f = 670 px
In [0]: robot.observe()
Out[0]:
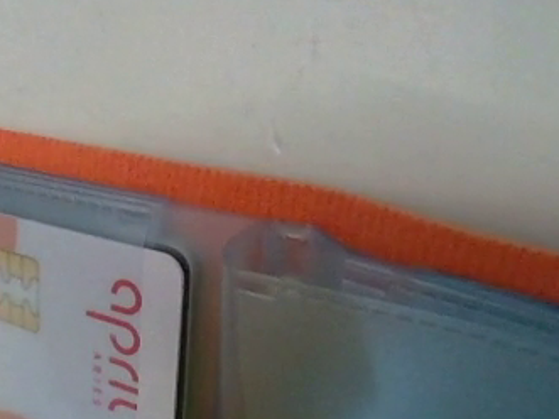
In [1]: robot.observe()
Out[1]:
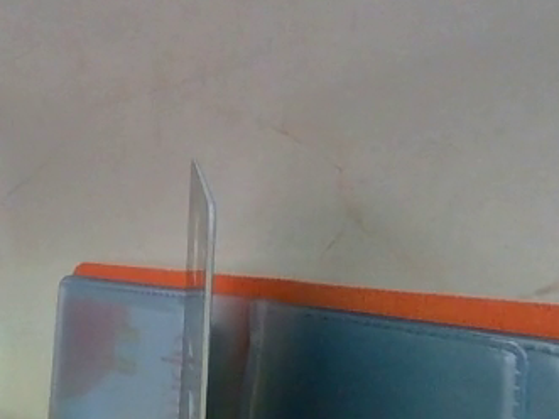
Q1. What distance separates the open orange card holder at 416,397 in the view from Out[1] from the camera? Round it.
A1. around 11 centimetres

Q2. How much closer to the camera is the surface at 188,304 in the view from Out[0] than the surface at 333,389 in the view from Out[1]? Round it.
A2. 4 centimetres

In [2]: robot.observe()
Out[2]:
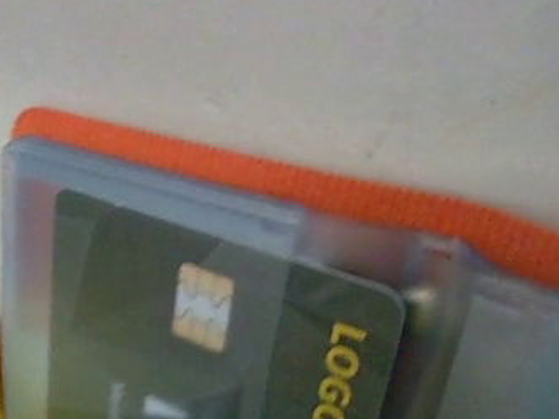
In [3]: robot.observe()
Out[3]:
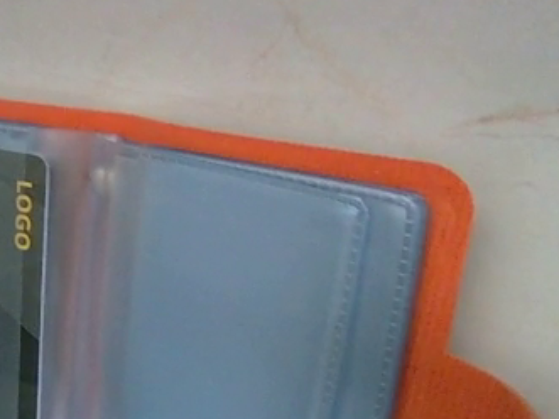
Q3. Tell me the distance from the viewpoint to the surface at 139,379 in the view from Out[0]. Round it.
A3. around 9 centimetres

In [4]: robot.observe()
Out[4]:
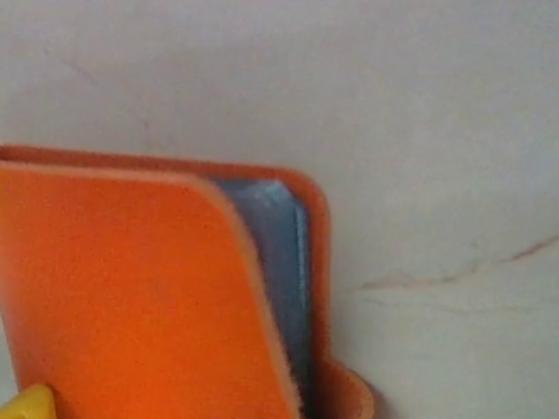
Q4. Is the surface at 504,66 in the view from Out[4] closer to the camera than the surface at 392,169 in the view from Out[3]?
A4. yes

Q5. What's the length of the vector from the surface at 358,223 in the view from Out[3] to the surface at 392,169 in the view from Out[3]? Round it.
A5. around 1 centimetre

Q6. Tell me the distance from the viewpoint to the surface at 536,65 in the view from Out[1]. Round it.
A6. around 12 centimetres

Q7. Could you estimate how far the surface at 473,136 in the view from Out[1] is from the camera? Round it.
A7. around 12 centimetres

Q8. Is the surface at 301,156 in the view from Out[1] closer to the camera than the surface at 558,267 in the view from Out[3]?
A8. no

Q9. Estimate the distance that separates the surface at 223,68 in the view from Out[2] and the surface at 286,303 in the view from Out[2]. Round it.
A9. around 3 centimetres

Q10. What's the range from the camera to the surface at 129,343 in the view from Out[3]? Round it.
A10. around 14 centimetres

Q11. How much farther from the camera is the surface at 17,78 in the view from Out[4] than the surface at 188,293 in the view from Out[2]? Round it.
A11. 3 centimetres

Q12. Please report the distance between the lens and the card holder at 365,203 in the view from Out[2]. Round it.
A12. around 9 centimetres

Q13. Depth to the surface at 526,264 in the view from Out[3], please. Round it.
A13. around 12 centimetres

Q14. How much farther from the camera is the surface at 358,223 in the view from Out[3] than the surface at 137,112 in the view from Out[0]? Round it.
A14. 3 centimetres

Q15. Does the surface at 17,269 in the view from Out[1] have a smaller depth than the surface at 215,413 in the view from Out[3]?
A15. no

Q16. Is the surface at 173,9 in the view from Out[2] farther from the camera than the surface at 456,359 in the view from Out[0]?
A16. yes

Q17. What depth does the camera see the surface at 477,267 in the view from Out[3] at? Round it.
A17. around 12 centimetres

